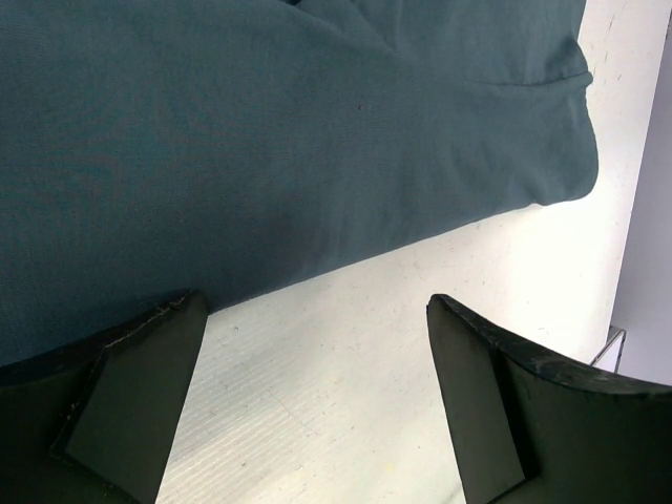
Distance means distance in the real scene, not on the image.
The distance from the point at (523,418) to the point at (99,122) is 12.9 centimetres.
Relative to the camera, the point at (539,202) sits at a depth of 31.7 centimetres.
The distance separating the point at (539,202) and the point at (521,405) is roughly 28.0 centimetres.
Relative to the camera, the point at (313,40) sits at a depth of 15.4 centimetres.
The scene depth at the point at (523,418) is 7.7 centimetres.
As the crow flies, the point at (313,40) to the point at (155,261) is 9.9 centimetres.
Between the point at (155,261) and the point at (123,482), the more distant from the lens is the point at (155,261).
